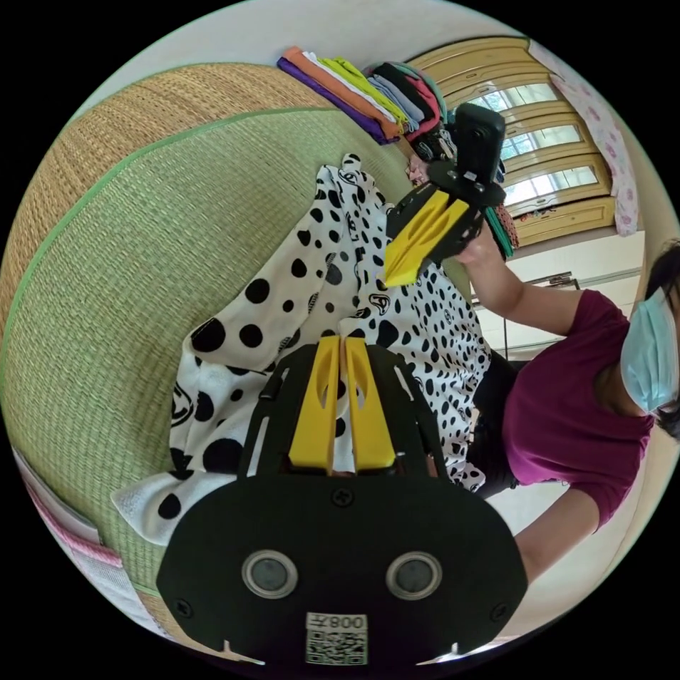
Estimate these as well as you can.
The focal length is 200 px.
Relative to the camera, pixel (197, 248) sits at a depth of 0.128 m.
The nearer to the camera, of pixel (274, 219) and pixel (474, 380), is pixel (274, 219).
The depth at pixel (194, 378) is 0.104 m.
